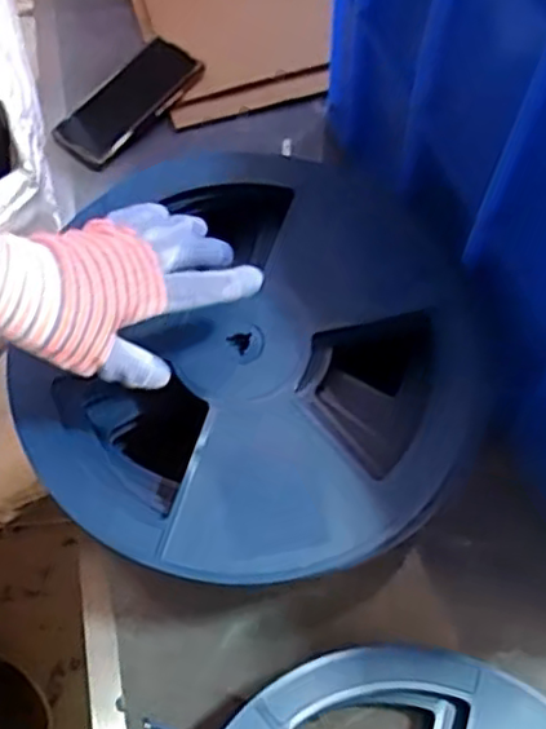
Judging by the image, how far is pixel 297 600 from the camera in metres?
0.652

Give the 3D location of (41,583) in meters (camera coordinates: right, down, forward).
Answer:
(-0.309, 0.292, 1.070)

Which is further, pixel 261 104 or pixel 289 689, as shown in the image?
pixel 261 104

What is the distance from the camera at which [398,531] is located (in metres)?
0.540

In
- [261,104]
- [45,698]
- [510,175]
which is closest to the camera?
[510,175]

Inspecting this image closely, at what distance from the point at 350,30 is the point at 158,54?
23.2 cm

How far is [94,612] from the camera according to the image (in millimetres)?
641

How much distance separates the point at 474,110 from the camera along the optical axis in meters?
0.584

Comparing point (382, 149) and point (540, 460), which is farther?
point (382, 149)

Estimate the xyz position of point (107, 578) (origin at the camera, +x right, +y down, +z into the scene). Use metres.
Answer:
(-0.135, 0.173, 0.654)

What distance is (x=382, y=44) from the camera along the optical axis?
65.0 cm

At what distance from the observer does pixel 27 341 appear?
444 millimetres

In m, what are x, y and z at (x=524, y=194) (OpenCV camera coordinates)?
(0.156, -0.106, 0.520)

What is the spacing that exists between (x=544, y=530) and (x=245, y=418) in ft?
0.804

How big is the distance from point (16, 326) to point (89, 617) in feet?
0.977

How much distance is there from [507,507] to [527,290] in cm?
18.0

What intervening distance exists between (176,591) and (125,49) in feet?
1.920

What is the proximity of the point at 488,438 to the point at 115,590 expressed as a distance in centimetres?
31.6

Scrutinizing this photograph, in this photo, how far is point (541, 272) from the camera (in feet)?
1.751

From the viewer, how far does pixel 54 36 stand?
94.2 cm

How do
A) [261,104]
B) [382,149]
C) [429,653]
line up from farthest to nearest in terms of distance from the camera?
[261,104] > [382,149] > [429,653]

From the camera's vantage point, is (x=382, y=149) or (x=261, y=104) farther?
(x=261, y=104)

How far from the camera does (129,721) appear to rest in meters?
0.605
